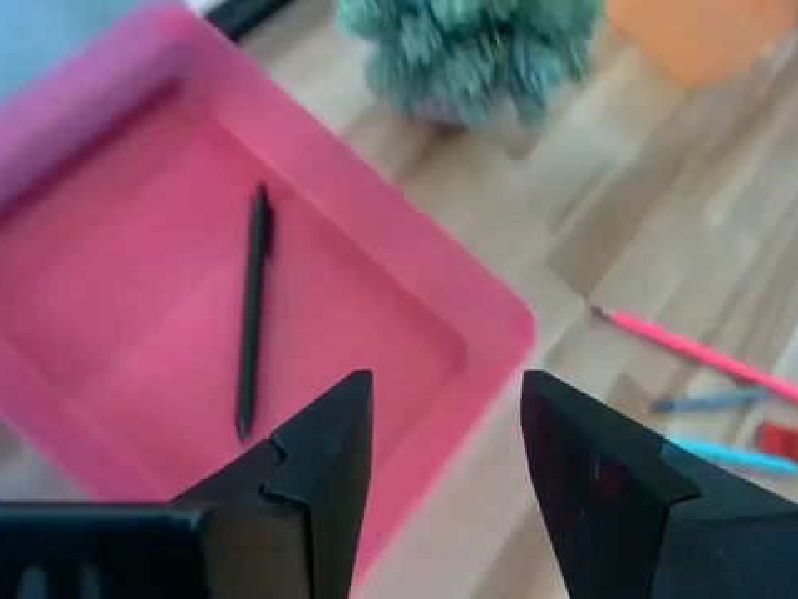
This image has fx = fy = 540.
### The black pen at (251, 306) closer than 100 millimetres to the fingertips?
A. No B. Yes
A

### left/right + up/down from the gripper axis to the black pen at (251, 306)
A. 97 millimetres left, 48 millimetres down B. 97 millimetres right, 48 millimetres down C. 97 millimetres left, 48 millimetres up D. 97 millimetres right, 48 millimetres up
A

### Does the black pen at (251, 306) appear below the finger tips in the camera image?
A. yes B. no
B

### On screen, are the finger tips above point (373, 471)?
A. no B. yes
B

